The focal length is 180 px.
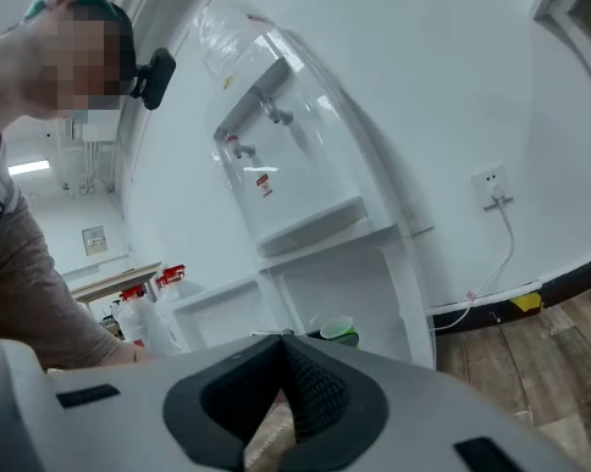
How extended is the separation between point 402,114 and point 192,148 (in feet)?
3.575

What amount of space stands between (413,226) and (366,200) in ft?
0.976

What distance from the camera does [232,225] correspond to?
2.847 feet

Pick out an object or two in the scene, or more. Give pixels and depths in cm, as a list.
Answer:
- cup (337, 328): 34.5 cm

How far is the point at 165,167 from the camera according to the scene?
125.1cm

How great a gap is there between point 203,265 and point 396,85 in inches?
51.24

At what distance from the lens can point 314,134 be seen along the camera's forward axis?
295 mm

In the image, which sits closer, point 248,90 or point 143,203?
point 248,90

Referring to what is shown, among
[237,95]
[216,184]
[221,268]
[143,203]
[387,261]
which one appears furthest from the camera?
[143,203]

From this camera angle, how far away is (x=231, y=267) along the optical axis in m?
0.945

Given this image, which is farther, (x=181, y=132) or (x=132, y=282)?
(x=132, y=282)

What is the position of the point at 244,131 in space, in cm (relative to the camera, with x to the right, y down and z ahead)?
(-11.3, -24.1, 38.1)

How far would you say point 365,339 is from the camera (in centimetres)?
50.3

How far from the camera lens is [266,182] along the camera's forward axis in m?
0.377

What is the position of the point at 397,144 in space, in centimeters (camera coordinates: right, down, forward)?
(27.2, -24.4, 43.5)

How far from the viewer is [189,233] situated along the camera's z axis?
1160mm

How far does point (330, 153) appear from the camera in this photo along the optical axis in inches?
11.26

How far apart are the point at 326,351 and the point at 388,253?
24.0 cm
